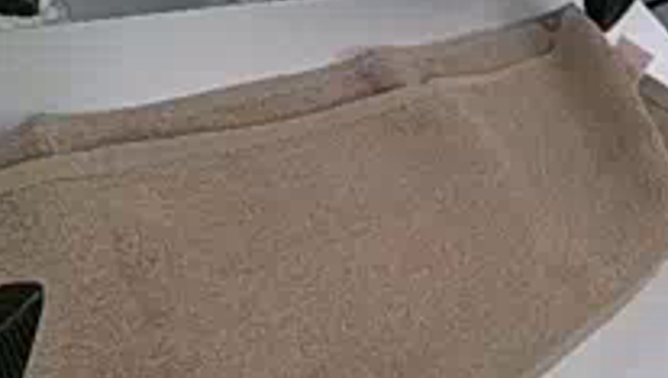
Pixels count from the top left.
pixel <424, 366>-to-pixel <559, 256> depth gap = 7.7 centimeters
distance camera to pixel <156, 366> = 24.7 centimeters
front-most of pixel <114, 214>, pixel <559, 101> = pixel <114, 214>
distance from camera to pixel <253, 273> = 28.4 centimeters
